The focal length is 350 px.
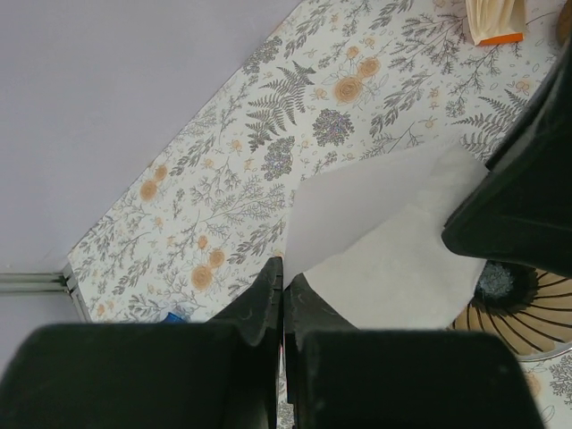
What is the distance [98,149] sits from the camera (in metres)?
0.56

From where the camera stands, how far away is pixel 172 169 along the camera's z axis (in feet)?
2.02

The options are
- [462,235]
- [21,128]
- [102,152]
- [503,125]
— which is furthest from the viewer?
[102,152]

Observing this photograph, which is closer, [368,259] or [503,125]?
[368,259]

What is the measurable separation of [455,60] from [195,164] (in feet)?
1.37

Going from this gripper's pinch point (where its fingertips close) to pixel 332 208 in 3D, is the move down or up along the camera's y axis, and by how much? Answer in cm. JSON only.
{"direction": "up", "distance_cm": 2.3}

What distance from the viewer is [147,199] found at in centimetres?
62.8

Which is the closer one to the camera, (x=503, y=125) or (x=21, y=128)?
(x=503, y=125)

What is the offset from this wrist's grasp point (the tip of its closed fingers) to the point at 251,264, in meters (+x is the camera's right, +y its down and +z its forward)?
(-0.051, 0.049, 0.366)

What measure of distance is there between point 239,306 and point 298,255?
0.05 m

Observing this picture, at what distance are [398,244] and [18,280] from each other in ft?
2.50

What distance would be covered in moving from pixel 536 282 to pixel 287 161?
343mm

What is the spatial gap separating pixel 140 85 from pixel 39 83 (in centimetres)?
12.7

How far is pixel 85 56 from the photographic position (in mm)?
443

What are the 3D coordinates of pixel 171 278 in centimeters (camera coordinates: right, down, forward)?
(-19.2, 10.0, 57.5)

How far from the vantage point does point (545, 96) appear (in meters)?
0.10

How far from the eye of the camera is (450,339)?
3.3 centimetres

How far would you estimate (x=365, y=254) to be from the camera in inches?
5.43

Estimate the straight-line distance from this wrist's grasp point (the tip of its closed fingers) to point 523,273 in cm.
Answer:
24.2

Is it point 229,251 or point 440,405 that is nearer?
point 440,405

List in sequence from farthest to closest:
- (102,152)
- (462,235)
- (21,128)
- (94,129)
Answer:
(102,152)
(94,129)
(21,128)
(462,235)

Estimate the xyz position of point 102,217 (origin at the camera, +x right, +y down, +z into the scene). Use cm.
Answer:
(-35.9, 0.0, 67.1)

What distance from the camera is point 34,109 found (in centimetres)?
45.6

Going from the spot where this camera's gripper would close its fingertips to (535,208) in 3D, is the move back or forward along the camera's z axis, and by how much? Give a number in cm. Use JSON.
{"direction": "back", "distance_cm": 4.2}

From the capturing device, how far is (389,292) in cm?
14.2

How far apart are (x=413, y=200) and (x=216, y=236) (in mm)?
446

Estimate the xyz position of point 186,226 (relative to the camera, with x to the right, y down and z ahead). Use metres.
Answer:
(-0.168, 0.015, 0.579)
